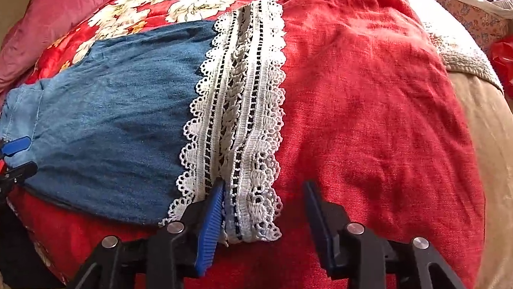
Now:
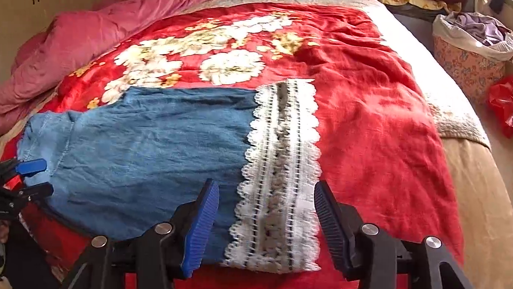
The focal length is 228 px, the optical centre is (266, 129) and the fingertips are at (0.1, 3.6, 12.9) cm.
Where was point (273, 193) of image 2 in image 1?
[225, 133]
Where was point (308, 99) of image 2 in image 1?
[275, 19]
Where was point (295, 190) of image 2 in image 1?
[247, 125]
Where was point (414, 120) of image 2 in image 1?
[412, 44]
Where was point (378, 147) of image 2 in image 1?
[366, 72]
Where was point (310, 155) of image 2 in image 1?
[273, 79]
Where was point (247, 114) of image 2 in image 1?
[204, 45]
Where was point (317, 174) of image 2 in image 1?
[280, 102]
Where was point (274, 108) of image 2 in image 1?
[234, 33]
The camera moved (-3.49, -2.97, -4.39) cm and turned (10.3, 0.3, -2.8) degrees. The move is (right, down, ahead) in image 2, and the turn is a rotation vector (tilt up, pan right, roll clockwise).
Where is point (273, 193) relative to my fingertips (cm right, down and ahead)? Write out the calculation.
In image 1: (225, 133)
Lens distortion: small
Corrected for the turn = (225, 133) rotated by (-10.3, -0.3, 2.8) degrees = (222, 172)
Shift in x = 222 - 273 = -51 px
Pixels from centre = 222 - 266 = -44 px
Depth = (focal length · move right - pixels from centre · move ahead) / shift = (228 · (-3.49) - (-44) · (-4.39)) / (-51) = (-795.72 - 193.16) / (-51) = -988.88 / (-51) = 19.4 cm
Right of the camera ≈ 0.7 cm
Down from the camera ≈ 5.6 cm
Offset = (right, down, depth) - fingertips = (0.7, 5.6, 19.4) - (0.1, 3.6, 12.9) = (0.6, 2.0, 6.5) cm
Would the fingertips close on that exact spot? no
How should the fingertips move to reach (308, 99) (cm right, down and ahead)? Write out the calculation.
In image 1: (275, 19)
Lens distortion: too large to triangulate
Estimated depth ≈ 24.1 cm
Right of the camera ≈ 4.6 cm
Down from the camera ≈ -3.2 cm
Offset = (right, down, depth) - fingertips = (4.6, -3.2, 24.1) - (0.1, 3.6, 12.9) = (4.5, -6.8, 11.2) cm
Would the fingertips close on that exact spot? no
